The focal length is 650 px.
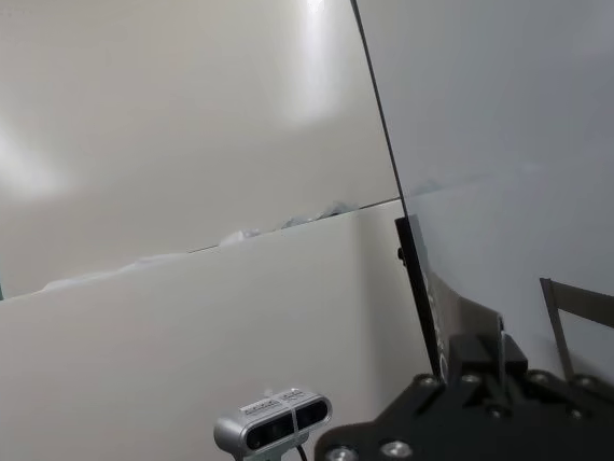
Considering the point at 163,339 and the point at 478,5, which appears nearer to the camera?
the point at 478,5

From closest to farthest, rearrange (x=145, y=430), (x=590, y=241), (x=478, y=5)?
(x=590, y=241) → (x=478, y=5) → (x=145, y=430)

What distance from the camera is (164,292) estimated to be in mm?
1109

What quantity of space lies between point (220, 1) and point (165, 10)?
114mm

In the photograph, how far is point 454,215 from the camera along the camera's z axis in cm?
57.3

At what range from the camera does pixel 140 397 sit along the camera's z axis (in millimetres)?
1077

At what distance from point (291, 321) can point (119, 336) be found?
29.3 cm

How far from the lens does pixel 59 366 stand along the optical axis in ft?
3.618

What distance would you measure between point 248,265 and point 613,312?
2.735ft

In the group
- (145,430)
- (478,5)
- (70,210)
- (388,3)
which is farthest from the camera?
(70,210)

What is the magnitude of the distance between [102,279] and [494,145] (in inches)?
33.97

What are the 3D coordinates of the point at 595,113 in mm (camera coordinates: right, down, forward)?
(124, -50, 282)

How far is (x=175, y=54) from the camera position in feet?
4.363

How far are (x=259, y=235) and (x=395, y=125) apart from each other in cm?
40.7

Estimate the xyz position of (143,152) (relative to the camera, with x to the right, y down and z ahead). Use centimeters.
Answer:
(-32.2, -15.4, 130.2)

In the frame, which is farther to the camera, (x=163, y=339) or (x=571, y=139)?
(x=163, y=339)

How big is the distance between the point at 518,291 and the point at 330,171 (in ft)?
2.720

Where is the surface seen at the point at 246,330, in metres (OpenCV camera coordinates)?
(-0.101, 0.165, 1.078)

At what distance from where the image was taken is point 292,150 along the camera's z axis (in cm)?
126.1

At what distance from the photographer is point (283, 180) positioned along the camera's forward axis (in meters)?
1.252

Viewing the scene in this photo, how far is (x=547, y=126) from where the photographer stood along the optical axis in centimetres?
33.3

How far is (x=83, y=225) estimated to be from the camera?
129.4 cm

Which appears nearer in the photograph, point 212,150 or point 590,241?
point 590,241
